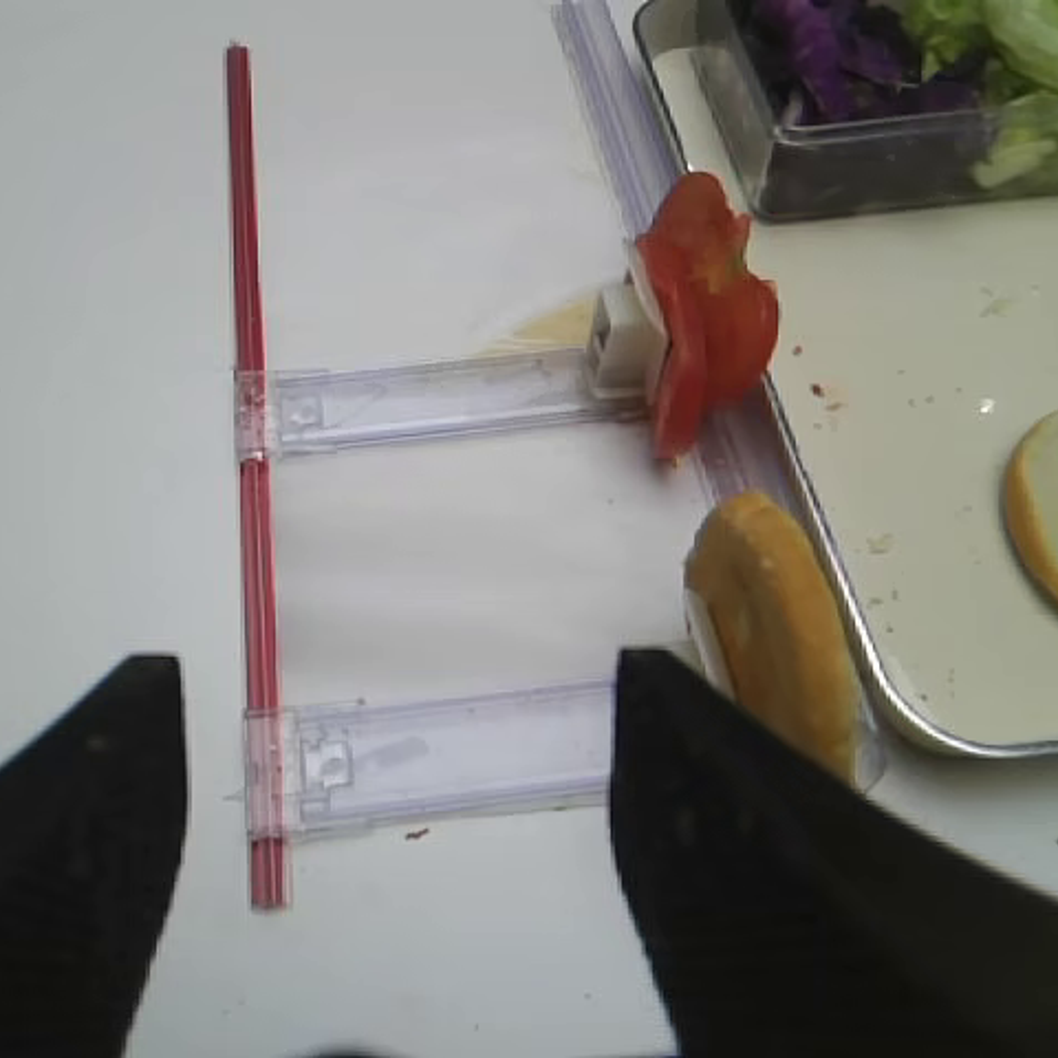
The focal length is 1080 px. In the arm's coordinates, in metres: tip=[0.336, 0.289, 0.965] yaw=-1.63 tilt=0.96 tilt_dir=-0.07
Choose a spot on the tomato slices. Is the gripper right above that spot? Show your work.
Tomato slices: pixel (704, 336)
Going straight down, the gripper lands at: (392, 1004)
Offset right in the picture ≈ 0.105 m
Offset up in the picture ≈ 0.191 m
Picture right, in the arm's axes = (cos(yaw), sin(yaw)) = (cos(-1.63), sin(-1.63)) = (-0.059, -0.998)
Picture up, in the arm's axes = (-sin(yaw), cos(yaw)) = (0.998, -0.059)
Move = offset right × picture right + offset up × picture up = 0.105 × (-0.059, -0.998) + 0.191 × (0.998, -0.059) = (0.184, -0.116) m
New position = tip + move = (0.336, 0.289) + (0.184, -0.116) = (0.520, 0.173) m
Distance to move = √(0.184² + (-0.116)²) = 0.218 m
Lined up (within 0.02 m)? 0.218 ≥ 0.02, so no
